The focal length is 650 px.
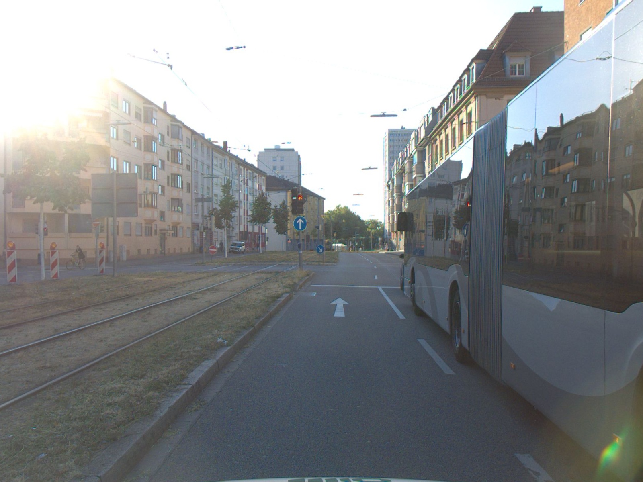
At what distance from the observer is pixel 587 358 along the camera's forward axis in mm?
4111

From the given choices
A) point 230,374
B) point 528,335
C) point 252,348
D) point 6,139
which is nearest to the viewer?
point 528,335

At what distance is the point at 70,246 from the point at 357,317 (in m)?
43.9

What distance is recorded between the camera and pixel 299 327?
11.9 meters

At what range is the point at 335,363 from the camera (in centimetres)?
836

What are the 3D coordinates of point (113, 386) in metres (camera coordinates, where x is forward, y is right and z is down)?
(6.34, -2.04, 1.36)

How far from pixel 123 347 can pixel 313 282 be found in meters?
16.3

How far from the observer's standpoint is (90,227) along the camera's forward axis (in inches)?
2105

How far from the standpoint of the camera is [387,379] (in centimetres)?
740

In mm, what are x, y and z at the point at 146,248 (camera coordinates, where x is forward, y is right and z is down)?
(66702, -18135, 777)

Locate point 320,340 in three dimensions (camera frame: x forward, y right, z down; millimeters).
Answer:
(10302, -11, 1502)

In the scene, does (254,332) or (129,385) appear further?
(254,332)

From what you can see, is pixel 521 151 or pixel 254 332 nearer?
pixel 521 151

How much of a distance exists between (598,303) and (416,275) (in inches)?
417

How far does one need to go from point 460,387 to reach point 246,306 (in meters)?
7.94

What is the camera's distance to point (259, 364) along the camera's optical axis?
318 inches

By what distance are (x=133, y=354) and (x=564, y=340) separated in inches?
229

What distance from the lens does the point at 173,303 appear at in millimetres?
16305

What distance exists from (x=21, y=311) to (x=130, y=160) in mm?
50190

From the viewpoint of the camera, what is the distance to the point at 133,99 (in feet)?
208

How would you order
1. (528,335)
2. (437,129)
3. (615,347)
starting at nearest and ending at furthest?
1. (615,347)
2. (528,335)
3. (437,129)

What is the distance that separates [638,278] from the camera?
3435 mm

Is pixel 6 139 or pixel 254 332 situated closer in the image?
pixel 254 332
